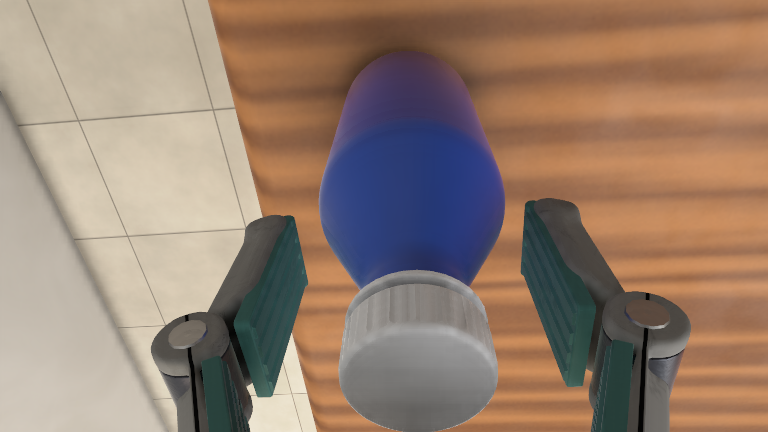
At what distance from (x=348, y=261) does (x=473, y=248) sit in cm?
2.7

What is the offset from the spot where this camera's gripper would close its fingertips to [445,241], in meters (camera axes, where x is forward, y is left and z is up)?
(-0.038, -0.005, 0.008)

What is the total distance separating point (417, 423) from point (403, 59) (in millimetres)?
119

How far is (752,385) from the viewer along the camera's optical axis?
26.3 centimetres

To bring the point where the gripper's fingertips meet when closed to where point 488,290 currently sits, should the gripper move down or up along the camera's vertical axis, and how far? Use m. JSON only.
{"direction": "down", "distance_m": 0.022}

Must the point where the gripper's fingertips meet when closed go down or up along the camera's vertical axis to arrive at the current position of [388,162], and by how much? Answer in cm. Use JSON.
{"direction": "up", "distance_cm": 2.5}

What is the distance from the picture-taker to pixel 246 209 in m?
1.180

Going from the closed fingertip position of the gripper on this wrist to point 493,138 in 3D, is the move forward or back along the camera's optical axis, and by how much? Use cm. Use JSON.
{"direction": "forward", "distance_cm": 6.0}

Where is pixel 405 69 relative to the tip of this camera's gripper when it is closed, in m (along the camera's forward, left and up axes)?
(0.018, 0.001, 0.059)

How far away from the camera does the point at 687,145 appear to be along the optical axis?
195mm

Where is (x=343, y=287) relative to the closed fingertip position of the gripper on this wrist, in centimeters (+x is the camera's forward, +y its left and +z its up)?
(10.1, 2.7, -2.1)

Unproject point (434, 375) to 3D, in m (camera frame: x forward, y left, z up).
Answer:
(0.078, -0.008, -0.025)

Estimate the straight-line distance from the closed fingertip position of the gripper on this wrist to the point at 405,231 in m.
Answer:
0.040

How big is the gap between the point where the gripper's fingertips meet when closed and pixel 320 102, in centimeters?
8.5

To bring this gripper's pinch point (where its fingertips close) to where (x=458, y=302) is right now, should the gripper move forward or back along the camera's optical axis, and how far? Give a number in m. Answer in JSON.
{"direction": "back", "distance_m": 0.055}

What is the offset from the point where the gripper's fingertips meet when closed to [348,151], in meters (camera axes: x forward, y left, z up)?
(-0.019, 0.016, 0.028)

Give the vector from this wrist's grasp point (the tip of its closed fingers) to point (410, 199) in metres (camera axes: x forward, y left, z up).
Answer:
(-0.034, 0.002, 0.017)

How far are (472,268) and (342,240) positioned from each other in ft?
0.095

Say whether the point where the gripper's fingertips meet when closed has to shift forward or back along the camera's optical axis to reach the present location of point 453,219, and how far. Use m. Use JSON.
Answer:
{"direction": "back", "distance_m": 0.034}

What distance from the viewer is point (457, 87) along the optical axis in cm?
15.4
